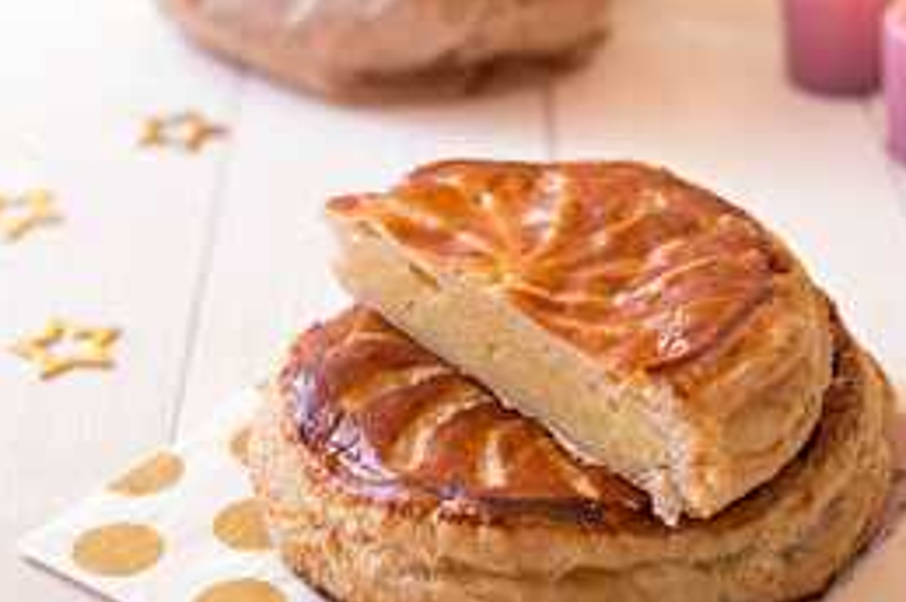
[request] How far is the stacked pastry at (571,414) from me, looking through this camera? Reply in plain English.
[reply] Estimated at 799 mm.
